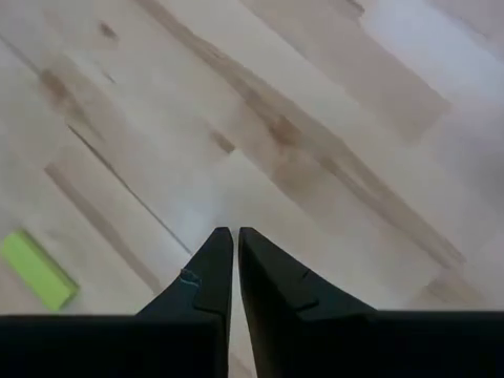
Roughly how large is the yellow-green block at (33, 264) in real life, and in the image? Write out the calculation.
True span ≈ 7.7 cm
Opposite edges: (7, 236), (67, 301)
Span in the image = √((67 − 7)² + (301 − 236)²) = 88 px
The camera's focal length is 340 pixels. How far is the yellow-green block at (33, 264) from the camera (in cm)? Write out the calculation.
Depth = focal length × true span / span in the image = 340 × 7.7 / 88 = 29.8 cm
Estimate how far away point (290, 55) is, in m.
0.271
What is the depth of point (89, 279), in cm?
29.1
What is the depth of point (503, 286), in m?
0.238
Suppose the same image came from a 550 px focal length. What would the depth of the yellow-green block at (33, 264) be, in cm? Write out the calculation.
Depth = focal length × true span / span in the image = 550 × 7.7 / 88 = 48.1 cm
